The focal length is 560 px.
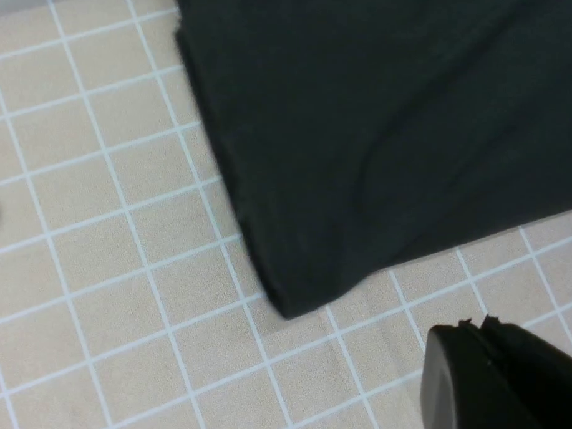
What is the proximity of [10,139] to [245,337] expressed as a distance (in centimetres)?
18.7

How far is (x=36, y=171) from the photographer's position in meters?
0.339

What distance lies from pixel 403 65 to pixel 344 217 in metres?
0.114

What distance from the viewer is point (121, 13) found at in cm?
36.8

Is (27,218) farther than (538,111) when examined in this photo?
No

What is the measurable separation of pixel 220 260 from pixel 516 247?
19.4cm

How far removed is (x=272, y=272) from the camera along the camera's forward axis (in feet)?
1.141

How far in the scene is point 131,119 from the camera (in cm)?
35.5

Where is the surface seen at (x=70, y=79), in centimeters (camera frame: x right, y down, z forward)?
(-13.6, -8.6, 35.4)

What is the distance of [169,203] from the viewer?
0.348 m

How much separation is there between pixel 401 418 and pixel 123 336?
0.173m

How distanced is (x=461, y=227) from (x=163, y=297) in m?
0.194

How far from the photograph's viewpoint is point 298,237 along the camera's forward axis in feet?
1.164

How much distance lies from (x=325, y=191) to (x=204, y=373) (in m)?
0.135

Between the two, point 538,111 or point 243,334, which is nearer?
point 243,334

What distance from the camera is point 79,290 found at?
328 millimetres

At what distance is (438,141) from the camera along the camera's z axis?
37.3cm

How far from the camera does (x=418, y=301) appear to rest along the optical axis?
1.179ft

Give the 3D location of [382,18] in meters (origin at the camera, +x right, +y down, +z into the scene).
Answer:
(0.066, -0.135, 0.395)

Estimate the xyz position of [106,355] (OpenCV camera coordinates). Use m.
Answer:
(-0.104, 0.082, 0.323)
